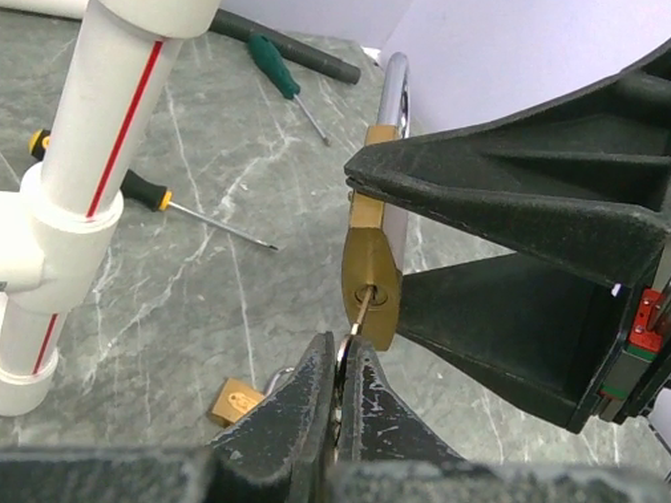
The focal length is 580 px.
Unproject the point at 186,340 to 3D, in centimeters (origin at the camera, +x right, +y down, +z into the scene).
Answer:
(-10.5, 6.4, 41.3)

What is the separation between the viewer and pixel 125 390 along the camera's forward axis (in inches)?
14.49

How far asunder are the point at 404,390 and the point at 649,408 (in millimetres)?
326

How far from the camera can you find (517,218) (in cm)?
13.4

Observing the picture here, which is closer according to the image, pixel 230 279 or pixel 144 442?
pixel 144 442

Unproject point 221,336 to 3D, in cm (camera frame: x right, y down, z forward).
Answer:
(-8.4, 6.3, 42.9)

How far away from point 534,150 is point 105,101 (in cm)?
12.1

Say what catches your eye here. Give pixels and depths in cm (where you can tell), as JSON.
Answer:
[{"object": "tiny silver-grey metal key", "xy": [346, 345]}, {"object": "large brass padlock", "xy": [371, 271], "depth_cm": 15.7}, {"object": "grey marbled desk", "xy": [210, 279], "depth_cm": 45.6}]

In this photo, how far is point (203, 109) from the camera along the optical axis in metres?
0.585

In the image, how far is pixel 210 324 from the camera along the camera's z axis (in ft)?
1.411

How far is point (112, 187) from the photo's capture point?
0.661ft

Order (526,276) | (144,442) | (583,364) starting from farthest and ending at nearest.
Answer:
1. (144,442)
2. (526,276)
3. (583,364)

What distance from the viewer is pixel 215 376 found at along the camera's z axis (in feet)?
1.331

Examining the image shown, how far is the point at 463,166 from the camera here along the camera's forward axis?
15.2cm

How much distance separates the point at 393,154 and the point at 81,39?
0.294 feet

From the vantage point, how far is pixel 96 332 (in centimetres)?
38.4

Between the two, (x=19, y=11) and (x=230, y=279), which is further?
(x=19, y=11)

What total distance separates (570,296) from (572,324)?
0.037ft
